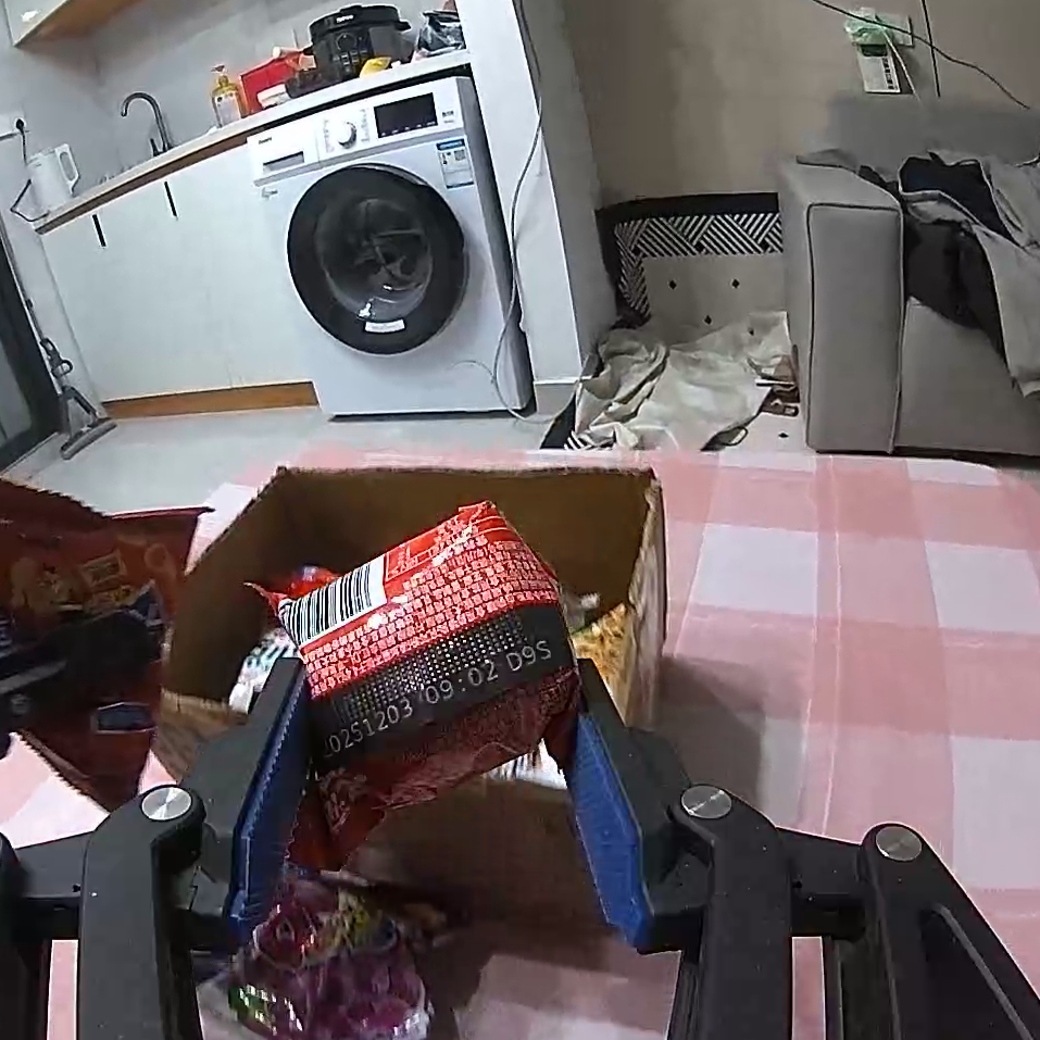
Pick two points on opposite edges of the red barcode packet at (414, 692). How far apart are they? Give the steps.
Physical span ≈ 4.5 cm
Edges: (362, 567), (453, 785)
Apparent span = √((453 − 362)² + (785 − 567)²) = 236 px
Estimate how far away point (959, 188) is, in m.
1.134
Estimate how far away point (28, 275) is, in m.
2.348
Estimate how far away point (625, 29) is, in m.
1.658
